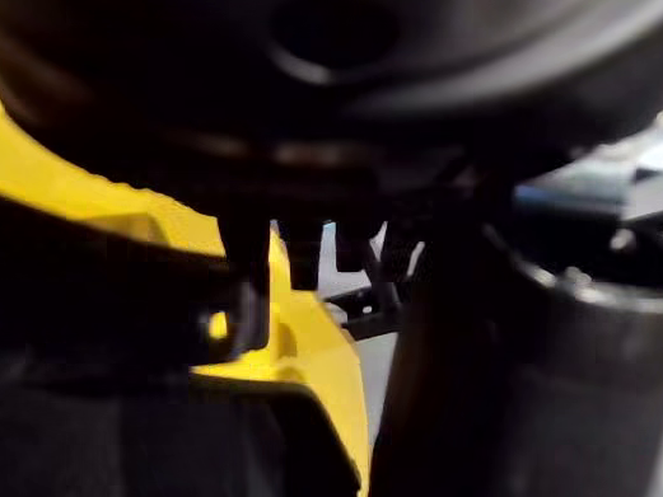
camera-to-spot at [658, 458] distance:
4.3cm
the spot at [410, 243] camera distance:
10.5cm
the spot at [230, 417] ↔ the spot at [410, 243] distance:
6.4cm
